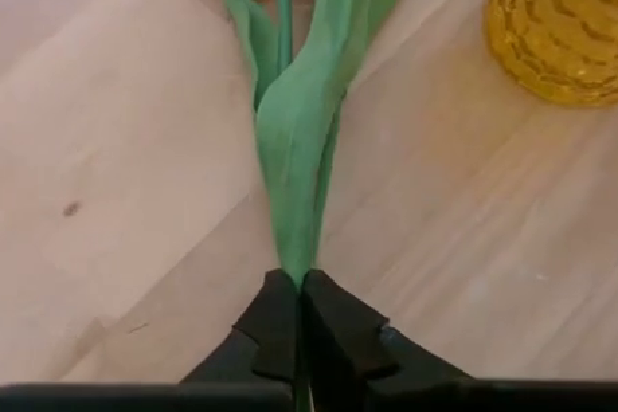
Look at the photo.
Q: I want to point straight at the yellow vase located at (581,27). In my camera view, up or down? Use a full sentence.
A: Judging by the wrist camera, the tool tip reaches alignment with the yellow vase located at (581,27) by moving up.
Q: What's the depth of the yellow vase located at (581,27) in this frame? (Unit: cm) Use a full sentence.
A: The range from the camera to the yellow vase located at (581,27) is 11.4 cm.
Q: How far left/right must the TCP travel to sit in line with the yellow vase located at (581,27)? (Unit: cm) Use a full sentence.
A: The side offset from the fingertips to the yellow vase located at (581,27) works out to 7.7 cm to the right.
